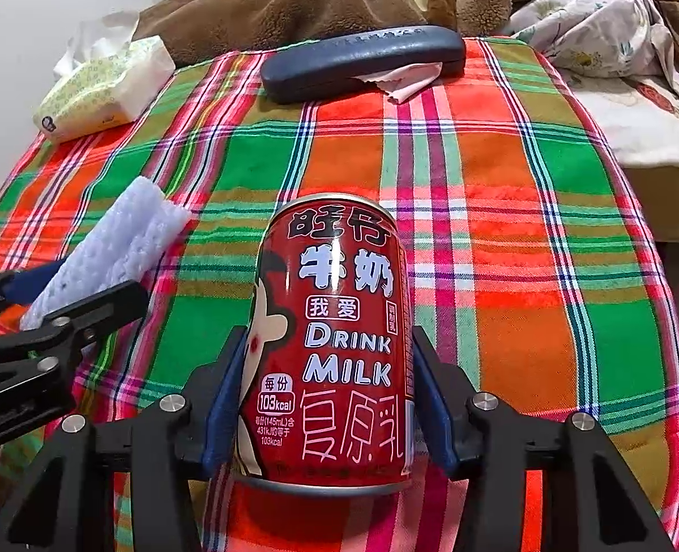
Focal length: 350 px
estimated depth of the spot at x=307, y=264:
9.3 cm
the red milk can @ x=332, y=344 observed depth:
8.2 cm
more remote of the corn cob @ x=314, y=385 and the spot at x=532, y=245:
no corn cob in view
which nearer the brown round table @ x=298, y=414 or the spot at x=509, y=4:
not in this picture
